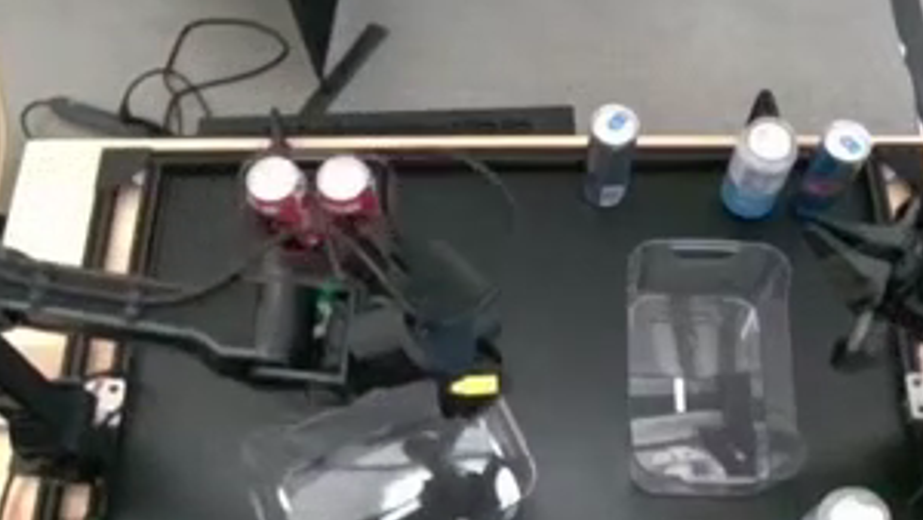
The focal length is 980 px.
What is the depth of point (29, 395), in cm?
83.9
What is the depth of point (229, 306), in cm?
68.0
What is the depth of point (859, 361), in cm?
78.1
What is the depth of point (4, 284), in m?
0.646
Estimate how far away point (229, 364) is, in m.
0.684
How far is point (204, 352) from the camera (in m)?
0.684
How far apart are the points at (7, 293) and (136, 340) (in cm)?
8.7
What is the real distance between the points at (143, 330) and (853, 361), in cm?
54.1
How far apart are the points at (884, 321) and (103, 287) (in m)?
0.586
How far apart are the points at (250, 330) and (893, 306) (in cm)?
51.7
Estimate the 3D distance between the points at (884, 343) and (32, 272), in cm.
63.0
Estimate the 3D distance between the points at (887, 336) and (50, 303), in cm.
61.9
